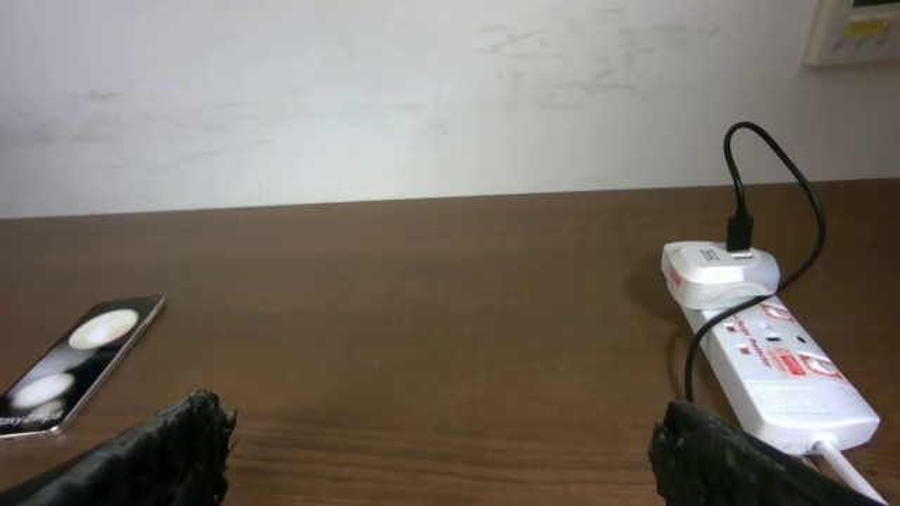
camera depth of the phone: 34.3 centimetres
